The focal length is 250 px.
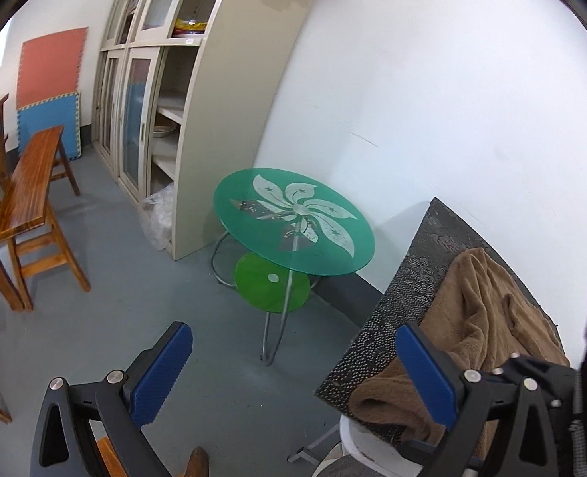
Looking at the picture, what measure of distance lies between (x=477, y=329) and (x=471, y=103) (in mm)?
694

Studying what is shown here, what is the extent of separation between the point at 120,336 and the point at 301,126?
1.057 meters

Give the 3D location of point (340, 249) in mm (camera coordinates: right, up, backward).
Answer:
(119, -28, -619)

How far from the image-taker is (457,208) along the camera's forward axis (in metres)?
0.679

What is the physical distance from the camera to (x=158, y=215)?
100.0cm

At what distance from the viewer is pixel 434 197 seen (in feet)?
2.250

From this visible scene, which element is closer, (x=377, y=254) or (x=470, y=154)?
(x=470, y=154)

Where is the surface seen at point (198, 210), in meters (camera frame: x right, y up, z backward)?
(-0.401, 0.120, -0.990)

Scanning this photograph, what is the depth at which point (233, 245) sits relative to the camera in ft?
4.015

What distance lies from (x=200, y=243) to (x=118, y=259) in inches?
16.43

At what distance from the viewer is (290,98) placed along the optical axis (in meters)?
0.858

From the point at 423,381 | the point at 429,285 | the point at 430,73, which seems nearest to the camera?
the point at 423,381

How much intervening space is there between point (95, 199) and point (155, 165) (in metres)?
0.501

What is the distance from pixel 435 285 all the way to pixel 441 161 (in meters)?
0.532

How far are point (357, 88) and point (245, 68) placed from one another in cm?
39.0

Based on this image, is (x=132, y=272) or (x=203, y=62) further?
(x=132, y=272)

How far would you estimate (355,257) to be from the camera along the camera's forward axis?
24.10 inches

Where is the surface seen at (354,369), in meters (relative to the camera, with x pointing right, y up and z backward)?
(0.048, -0.103, -0.172)

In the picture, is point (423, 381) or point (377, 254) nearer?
point (423, 381)

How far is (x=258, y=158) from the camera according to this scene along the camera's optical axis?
105.5 centimetres

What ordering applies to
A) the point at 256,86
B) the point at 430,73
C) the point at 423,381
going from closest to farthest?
the point at 423,381 < the point at 430,73 < the point at 256,86

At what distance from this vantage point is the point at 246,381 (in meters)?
0.765

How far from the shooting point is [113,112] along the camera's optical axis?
3.416 feet
